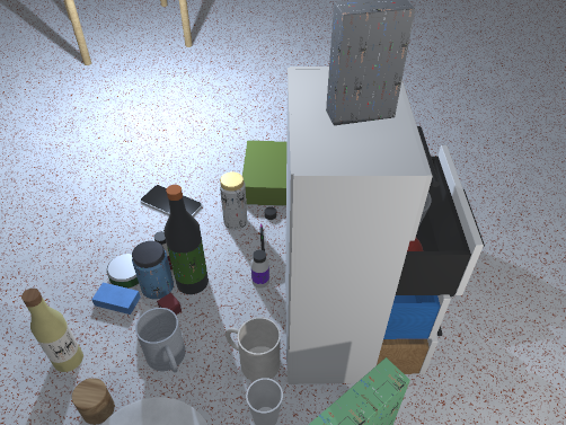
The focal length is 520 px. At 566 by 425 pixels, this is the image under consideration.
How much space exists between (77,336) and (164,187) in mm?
485

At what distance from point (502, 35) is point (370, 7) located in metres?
1.791

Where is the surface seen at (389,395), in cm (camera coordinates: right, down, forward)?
(17.5, 30.0, 84.5)

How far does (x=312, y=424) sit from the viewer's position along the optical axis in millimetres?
812

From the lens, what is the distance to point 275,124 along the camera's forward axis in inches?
67.27

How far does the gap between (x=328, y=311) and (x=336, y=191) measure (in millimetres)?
282

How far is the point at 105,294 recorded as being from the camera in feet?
3.946

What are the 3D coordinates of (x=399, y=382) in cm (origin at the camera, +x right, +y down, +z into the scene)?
(19.5, 28.5, 86.0)

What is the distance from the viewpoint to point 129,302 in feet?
3.895

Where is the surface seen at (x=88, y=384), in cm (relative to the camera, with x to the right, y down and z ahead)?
(-36.8, 32.7, 100.0)

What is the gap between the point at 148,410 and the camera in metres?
1.022

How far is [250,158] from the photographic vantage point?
4.864 ft

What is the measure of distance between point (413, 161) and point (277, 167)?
791 millimetres

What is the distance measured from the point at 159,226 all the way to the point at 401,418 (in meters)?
0.768

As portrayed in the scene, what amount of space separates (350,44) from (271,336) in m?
0.649

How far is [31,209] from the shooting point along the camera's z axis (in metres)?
1.432

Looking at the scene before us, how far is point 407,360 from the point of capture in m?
1.039

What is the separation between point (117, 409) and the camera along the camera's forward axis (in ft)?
3.411
